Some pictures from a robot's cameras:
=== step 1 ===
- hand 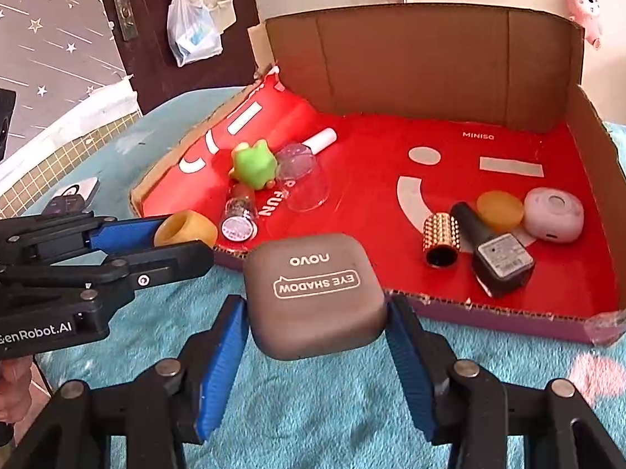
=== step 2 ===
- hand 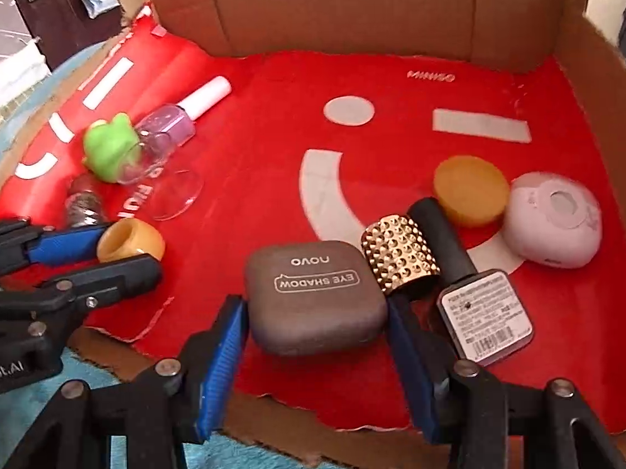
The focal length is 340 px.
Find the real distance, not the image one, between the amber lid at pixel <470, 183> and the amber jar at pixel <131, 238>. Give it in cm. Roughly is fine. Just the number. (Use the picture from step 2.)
16
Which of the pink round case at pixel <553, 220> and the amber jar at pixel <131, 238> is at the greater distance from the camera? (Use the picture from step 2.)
amber jar
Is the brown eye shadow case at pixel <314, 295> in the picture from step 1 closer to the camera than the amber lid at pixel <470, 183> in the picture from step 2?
Yes
